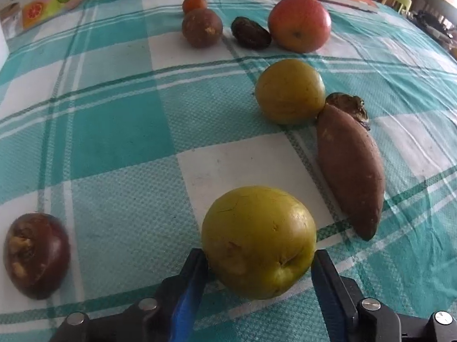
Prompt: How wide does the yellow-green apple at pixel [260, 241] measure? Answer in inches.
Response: 1.9

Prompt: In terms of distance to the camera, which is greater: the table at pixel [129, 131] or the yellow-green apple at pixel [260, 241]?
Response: table

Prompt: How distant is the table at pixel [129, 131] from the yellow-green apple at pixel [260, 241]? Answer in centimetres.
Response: 12.7

